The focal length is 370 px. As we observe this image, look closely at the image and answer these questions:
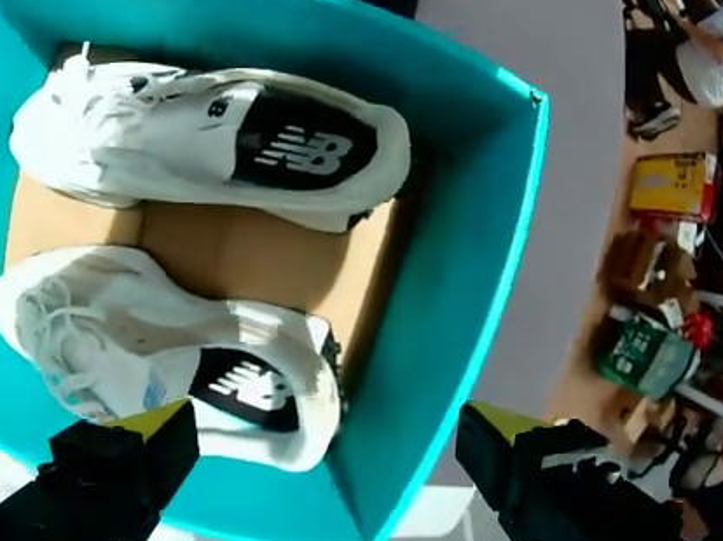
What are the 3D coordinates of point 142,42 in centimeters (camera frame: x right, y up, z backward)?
(-16.2, 17.4, -20.4)

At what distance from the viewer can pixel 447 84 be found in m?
0.182

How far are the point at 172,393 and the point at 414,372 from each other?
0.145 m

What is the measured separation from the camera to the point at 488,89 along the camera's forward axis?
0.171 metres

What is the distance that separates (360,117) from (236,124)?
66 millimetres

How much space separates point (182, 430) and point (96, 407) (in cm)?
14.5

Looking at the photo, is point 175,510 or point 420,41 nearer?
point 420,41

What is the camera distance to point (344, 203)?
18.5 cm

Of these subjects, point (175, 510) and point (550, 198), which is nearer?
point (175, 510)

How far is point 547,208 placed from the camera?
0.335 meters

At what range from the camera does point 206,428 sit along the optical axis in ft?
0.715

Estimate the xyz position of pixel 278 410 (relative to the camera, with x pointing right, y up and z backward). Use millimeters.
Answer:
(-58, -100, -245)

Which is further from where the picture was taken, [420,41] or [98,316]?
[98,316]

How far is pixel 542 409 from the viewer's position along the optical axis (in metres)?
0.380

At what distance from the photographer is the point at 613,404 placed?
1471 millimetres

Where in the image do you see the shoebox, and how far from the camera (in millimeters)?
(475, 278), 194 millimeters

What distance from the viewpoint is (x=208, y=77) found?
16.3 cm

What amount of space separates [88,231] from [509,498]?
0.317 meters
